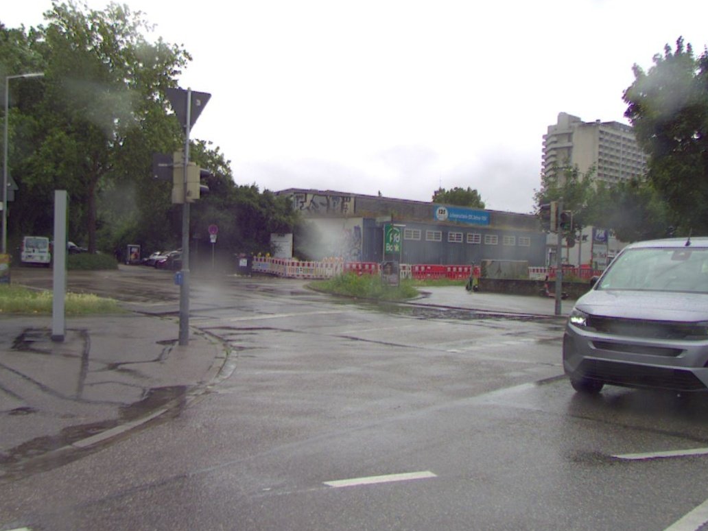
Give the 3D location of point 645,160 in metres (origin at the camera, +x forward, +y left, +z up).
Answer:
(31.89, -12.20, 4.33)

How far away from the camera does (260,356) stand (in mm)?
10778

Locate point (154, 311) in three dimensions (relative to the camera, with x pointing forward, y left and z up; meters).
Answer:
(16.96, 5.14, -1.16)

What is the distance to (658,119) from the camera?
31089mm

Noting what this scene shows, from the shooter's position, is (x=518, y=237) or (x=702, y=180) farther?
(x=518, y=237)

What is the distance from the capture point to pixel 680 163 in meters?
30.9

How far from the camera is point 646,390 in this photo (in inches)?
313

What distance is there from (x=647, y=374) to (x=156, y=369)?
5.73 metres

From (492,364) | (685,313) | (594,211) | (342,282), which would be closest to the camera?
(685,313)

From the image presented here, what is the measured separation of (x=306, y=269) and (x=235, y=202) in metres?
6.96

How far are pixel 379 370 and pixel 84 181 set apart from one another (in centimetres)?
3728

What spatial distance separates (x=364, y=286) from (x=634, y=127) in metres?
16.4

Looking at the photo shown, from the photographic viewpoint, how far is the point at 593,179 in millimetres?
39143

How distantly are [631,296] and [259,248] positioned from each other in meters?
39.0

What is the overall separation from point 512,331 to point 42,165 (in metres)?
32.3

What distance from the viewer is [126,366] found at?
352 inches

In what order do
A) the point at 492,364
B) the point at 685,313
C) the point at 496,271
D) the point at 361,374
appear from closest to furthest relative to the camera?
1. the point at 685,313
2. the point at 361,374
3. the point at 492,364
4. the point at 496,271

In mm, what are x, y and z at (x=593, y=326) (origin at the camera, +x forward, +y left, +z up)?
(7834, -2492, -631)

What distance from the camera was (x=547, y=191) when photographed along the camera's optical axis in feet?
127

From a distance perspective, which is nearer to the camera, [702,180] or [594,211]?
[702,180]

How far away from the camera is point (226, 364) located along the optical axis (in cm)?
980

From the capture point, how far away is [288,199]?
4841cm

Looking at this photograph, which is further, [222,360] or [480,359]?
[480,359]
